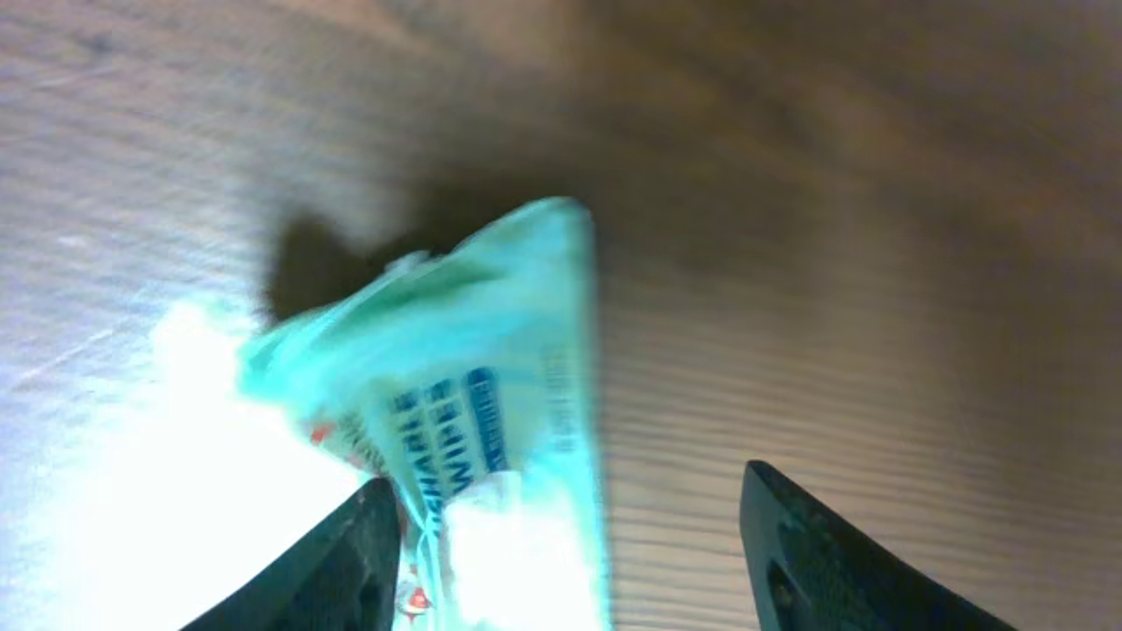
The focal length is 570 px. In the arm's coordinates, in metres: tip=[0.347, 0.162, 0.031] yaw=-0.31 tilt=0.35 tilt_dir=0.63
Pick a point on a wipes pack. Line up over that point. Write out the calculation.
Wipes pack: at (426, 377)
Spot straight below the gripper: (537, 479)
Error right in the image ~ -0.020 m
Error up in the image ~ 0.023 m
Image right, in the arm's axes = (cos(yaw), sin(yaw)) = (cos(-0.31), sin(-0.31)) = (0.952, -0.305)
Image up, in the arm's axes = (-sin(yaw), cos(yaw)) = (0.305, 0.952)
Move = error right * image right + error up * image up = -0.020 * (0.952, -0.305) + 0.023 * (0.305, 0.952) = (-0.012, 0.028) m
New position = tip + move = (0.347, 0.162) + (-0.012, 0.028) = (0.335, 0.190) m
Distance to move = sqrt((-0.012)**2 + 0.028**2) = 0.030 m
Lined up before the move (within 0.02 m)? 0.030 >= 0.02, so no
